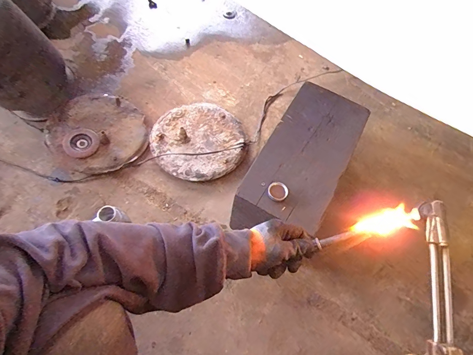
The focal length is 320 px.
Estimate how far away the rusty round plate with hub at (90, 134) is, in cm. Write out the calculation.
Opposite edges: (44, 135), (148, 135)
True size ≈ 32.4 cm
Size in pixels = 148 - 44 = 104 px
Distance = focal length × true size / size in pixels = 320 × 32.4 / 104 = 99.7 cm
